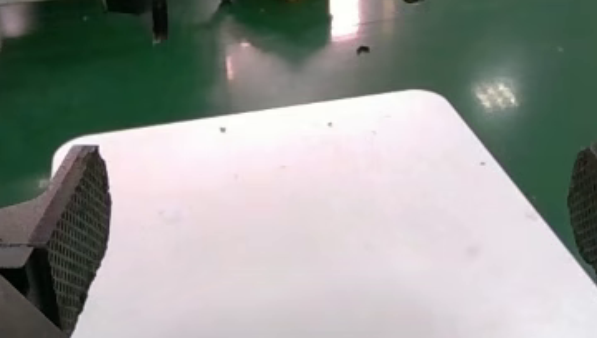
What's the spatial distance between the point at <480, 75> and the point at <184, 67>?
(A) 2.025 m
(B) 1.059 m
B
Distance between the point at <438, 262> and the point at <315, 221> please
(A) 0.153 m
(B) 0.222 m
A
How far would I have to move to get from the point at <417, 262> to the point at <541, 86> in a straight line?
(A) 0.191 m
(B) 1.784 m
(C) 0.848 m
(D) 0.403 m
B
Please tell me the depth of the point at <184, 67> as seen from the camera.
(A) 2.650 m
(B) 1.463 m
A
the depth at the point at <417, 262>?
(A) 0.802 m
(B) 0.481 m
A
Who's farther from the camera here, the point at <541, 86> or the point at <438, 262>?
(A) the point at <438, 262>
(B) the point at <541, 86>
B
